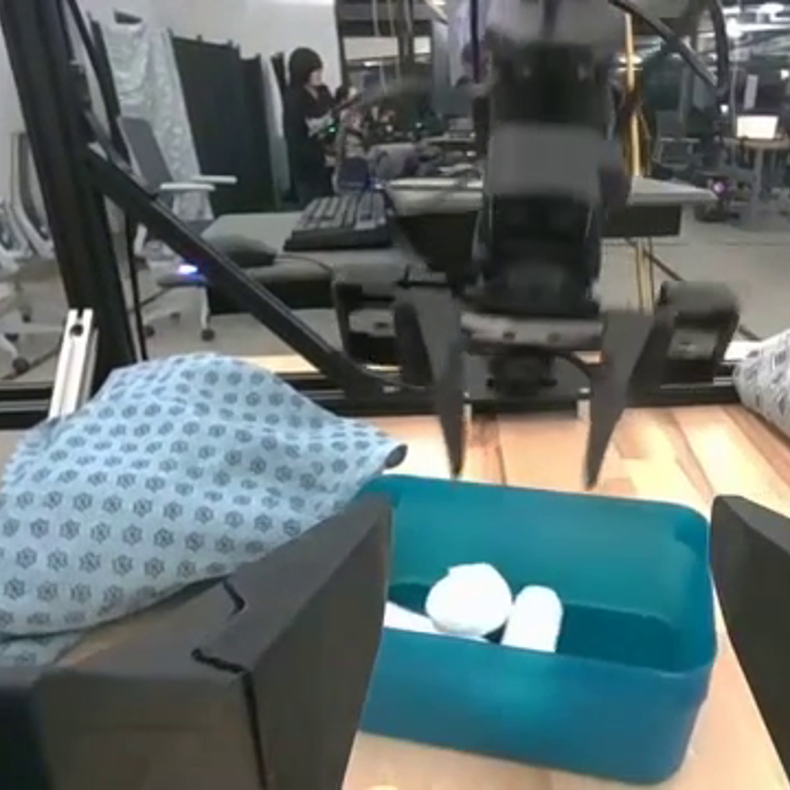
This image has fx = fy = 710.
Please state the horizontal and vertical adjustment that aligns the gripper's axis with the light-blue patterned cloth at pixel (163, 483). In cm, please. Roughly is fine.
left by 19 centimetres; down by 12 centimetres
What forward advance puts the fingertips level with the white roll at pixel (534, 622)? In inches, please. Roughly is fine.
7 inches
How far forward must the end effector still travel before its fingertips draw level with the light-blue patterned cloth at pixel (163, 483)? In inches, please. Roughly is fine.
9 inches
